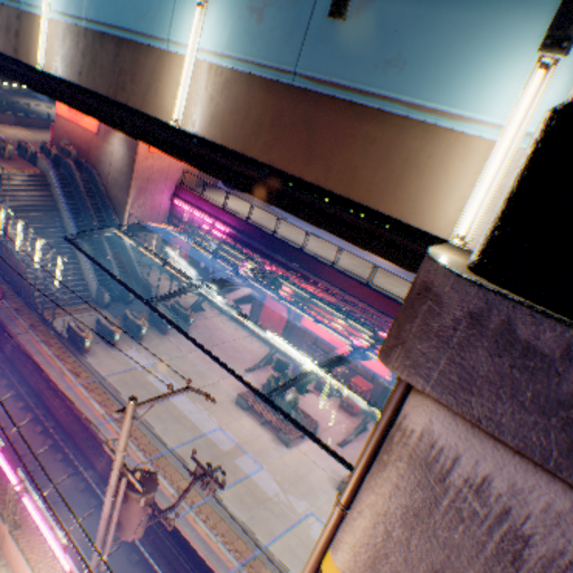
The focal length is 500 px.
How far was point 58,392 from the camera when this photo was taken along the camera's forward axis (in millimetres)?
24008

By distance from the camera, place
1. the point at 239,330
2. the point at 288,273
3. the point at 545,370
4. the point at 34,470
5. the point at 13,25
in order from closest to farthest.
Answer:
the point at 545,370 → the point at 13,25 → the point at 34,470 → the point at 288,273 → the point at 239,330

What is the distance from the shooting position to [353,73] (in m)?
6.38

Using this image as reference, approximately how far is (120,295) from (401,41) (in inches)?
1214

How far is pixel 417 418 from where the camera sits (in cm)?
570

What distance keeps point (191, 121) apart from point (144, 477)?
331 inches

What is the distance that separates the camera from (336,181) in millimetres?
6730

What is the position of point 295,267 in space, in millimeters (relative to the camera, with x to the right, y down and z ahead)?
(343, -1245, 32610)

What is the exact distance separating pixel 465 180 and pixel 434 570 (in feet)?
14.0

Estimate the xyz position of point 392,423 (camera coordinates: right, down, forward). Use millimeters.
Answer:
(1253, 1692, 6393)

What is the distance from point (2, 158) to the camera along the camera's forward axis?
34.6 meters

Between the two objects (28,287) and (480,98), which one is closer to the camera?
(480,98)

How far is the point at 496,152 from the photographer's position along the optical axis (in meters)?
5.55

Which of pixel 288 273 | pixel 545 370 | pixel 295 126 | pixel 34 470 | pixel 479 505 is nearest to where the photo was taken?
pixel 545 370

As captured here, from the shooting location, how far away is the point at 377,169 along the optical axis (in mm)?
6392

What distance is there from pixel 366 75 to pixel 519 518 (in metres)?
5.07

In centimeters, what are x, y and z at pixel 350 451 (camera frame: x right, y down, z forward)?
(323, 883, 2733)

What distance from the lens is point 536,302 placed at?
15.9 ft

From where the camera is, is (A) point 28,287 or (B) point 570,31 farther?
(A) point 28,287

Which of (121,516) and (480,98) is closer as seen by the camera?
(480,98)

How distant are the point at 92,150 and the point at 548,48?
38.3 metres

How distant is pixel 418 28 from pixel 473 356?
3.64 meters

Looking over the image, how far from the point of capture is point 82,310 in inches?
1216
